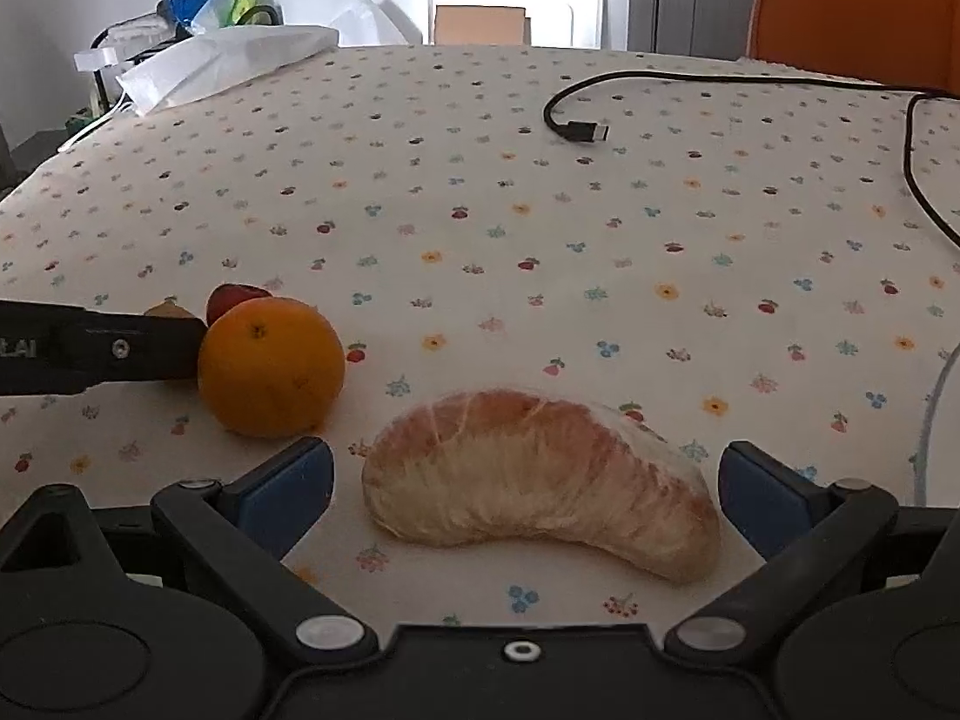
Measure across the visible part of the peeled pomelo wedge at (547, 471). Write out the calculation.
Actual size ≈ 3.6 cm
Edge pixels: (537, 541), (558, 399)
Size in pixels = √((558 − 537)² + (541 − 399)²) = 144 px
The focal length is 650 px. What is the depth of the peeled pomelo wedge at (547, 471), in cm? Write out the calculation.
Distance from the camera = focal length × actual size ÷ size in pixels = 650 × 3.6 ÷ 144 = 16.2 cm
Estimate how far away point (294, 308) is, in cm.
17.6
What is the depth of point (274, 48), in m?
0.427
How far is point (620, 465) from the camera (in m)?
0.151
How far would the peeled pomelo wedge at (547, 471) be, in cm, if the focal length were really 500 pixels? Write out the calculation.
Distance from the camera = focal length × actual size ÷ size in pixels = 500 × 3.6 ÷ 144 = 12.5 cm
